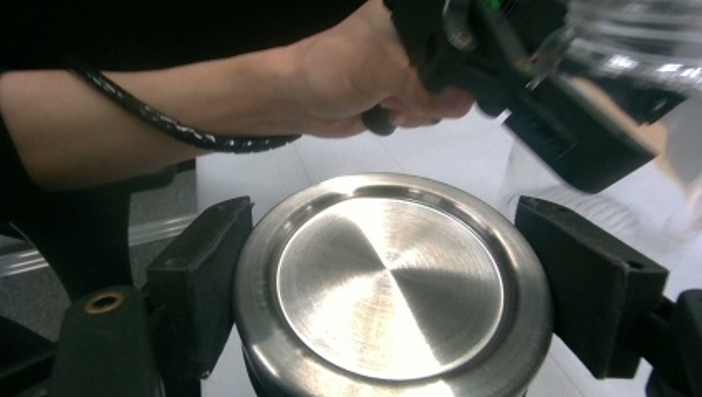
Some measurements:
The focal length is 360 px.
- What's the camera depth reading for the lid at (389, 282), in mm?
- About 73 millimeters.
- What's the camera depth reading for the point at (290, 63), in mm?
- About 202 millimeters.
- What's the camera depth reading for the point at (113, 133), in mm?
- About 230 millimeters.
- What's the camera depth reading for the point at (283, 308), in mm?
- About 69 millimeters.
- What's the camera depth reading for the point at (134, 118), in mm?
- About 223 millimeters.
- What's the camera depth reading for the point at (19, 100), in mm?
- About 224 millimeters.
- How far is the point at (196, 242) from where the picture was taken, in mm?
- About 70 millimeters.
